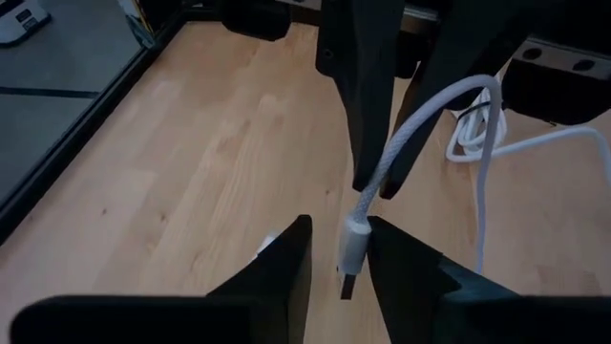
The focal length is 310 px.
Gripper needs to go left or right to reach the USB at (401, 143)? right
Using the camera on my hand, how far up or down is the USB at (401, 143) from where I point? 3.2 centimeters up
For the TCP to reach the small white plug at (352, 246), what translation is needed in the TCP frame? 0.5 centimeters to the right, 0.1 centimeters down, 0.9 centimeters back
